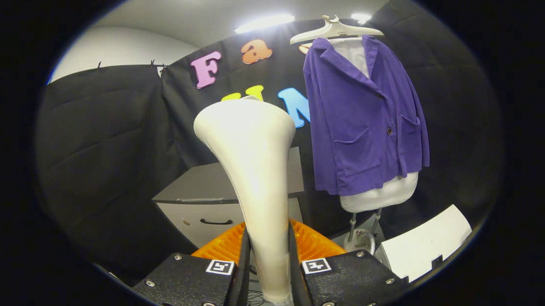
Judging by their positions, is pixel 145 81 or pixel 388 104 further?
pixel 145 81

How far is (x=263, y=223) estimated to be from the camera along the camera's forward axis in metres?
0.111

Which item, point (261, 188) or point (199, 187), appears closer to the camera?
point (261, 188)

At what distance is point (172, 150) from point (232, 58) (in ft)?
2.532

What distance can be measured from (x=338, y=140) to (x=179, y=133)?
0.976m

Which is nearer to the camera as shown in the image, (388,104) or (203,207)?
(388,104)

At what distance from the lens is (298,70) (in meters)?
0.779

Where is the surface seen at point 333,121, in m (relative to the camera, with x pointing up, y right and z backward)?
(0.059, 0.099, -0.242)

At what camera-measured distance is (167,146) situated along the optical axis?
2.995 feet

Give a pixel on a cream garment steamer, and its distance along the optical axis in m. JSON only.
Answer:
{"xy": [252, 166], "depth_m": 0.122}

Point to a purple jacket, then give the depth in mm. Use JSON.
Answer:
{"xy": [363, 117], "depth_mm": 227}

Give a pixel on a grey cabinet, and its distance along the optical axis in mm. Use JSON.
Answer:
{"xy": [208, 200], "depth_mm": 282}

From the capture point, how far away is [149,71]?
775mm

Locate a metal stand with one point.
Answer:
(360, 232)

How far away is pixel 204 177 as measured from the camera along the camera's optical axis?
15.83 inches

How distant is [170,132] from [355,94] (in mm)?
1053

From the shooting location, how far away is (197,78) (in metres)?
0.819

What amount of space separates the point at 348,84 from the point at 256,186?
22.9 centimetres

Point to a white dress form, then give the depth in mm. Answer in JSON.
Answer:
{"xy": [380, 193], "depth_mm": 241}

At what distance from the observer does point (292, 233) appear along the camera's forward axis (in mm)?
109

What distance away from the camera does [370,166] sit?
234mm

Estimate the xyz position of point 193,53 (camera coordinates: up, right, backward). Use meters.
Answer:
(0.762, -0.519, -0.766)

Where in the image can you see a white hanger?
(336, 30)
